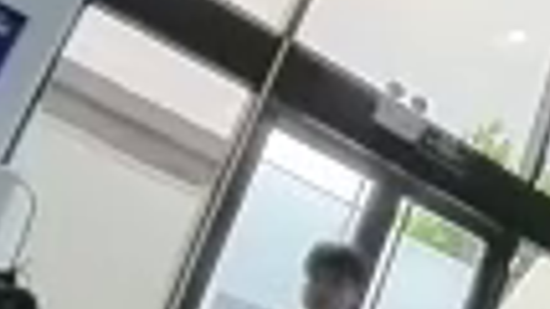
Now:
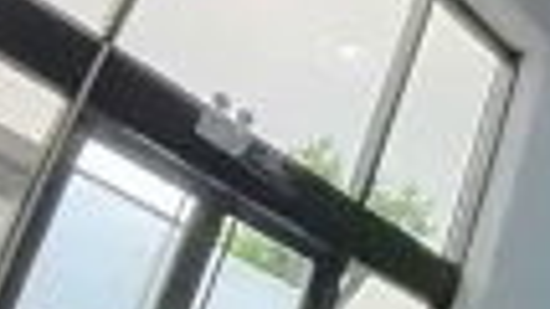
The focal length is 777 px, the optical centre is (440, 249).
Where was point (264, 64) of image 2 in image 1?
[433, 52]
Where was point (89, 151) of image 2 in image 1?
[274, 141]
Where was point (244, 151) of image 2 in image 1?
[418, 136]
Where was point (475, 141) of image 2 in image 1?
out of view
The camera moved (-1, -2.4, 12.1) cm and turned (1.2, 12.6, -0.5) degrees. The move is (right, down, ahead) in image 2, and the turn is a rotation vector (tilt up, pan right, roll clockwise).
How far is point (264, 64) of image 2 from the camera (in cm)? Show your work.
Same point in image 1: (433, 52)
Lens distortion: small
Corrected for the turn = (433, 52) rotated by (-1.2, -12.6, 0.5) degrees = (261, 64)
Disparity in x = 261 - 264 = -3 px, too small to triangulate
Depth: about 400.2 cm
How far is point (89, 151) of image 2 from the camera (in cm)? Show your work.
Same point in image 1: (274, 141)
Lens distortion: too large to triangulate
Depth: about 331.7 cm
